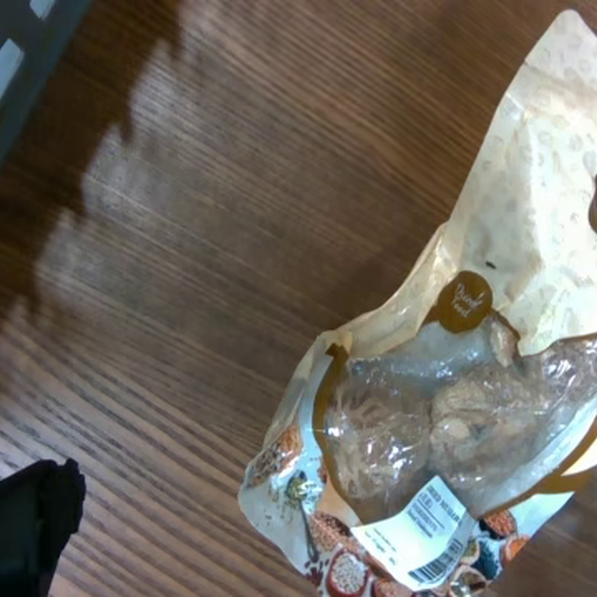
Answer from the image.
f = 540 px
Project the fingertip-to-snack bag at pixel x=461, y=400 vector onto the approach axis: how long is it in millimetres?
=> Around 82 millimetres.
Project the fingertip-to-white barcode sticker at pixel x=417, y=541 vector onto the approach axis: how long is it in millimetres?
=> Around 66 millimetres.
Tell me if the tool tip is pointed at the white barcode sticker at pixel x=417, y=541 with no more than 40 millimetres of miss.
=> No.
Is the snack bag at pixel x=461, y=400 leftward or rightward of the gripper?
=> Right.
